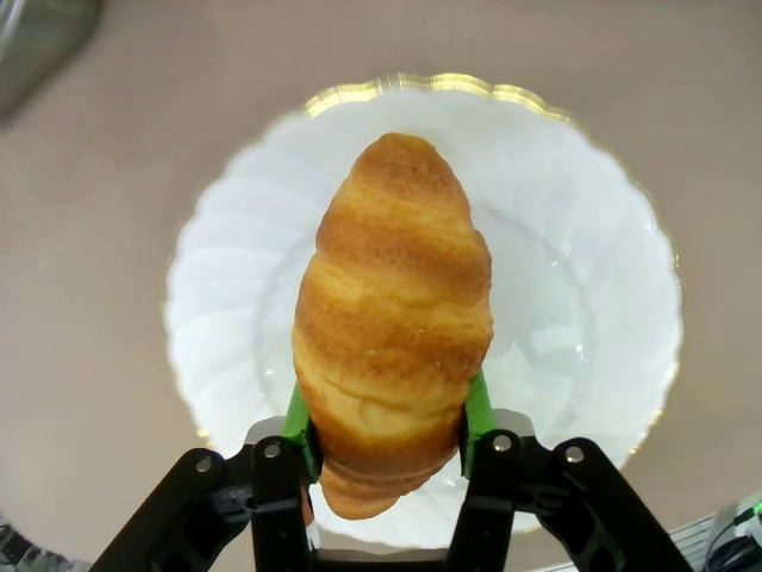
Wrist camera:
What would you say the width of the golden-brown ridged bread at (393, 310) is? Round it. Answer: Roughly 5 cm
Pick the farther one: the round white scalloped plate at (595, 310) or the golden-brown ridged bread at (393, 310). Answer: The round white scalloped plate
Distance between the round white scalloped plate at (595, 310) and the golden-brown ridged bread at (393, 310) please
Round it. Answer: Roughly 8 cm
